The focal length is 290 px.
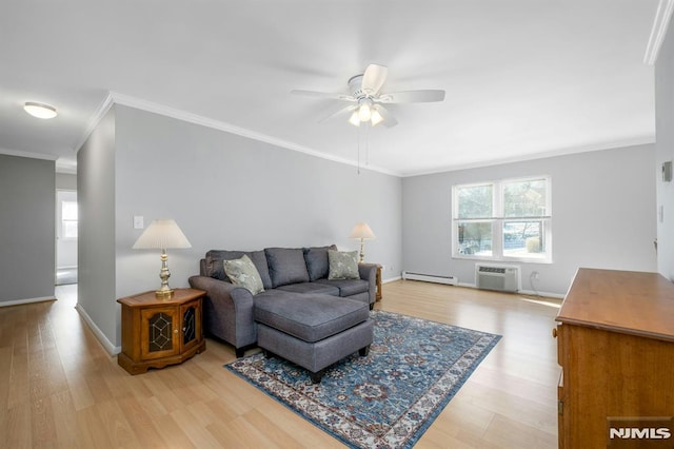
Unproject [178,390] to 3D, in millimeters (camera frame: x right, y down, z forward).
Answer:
(-1186, 1241, 2150)

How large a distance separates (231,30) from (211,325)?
2614mm

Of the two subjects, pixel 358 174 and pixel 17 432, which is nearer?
pixel 17 432

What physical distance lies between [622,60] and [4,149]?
772cm

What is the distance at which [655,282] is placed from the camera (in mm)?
1557

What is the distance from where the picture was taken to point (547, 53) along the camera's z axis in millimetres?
2129

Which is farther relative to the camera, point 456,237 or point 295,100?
point 456,237

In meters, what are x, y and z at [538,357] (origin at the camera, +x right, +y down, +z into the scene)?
(1.88, 1.24, 2.68)

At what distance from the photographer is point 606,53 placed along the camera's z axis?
2.14 metres

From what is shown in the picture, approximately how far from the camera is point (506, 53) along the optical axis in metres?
2.12

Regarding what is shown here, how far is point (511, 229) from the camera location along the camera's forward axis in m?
5.39

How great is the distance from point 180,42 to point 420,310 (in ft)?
13.4

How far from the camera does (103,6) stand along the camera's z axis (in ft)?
5.53

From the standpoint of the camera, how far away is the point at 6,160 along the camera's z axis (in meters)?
4.55

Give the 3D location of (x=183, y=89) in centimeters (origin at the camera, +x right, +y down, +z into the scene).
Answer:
(-142, -125, 266)

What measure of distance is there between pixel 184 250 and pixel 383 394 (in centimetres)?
250

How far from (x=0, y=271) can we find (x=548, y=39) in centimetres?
738

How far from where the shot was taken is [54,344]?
302 cm

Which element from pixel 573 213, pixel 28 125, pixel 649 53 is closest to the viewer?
pixel 649 53

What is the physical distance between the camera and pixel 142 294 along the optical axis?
9.00 feet

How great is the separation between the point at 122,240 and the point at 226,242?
3.50 ft

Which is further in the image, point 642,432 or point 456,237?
point 456,237

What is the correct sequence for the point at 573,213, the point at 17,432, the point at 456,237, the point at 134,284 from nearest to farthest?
the point at 17,432 → the point at 134,284 → the point at 573,213 → the point at 456,237
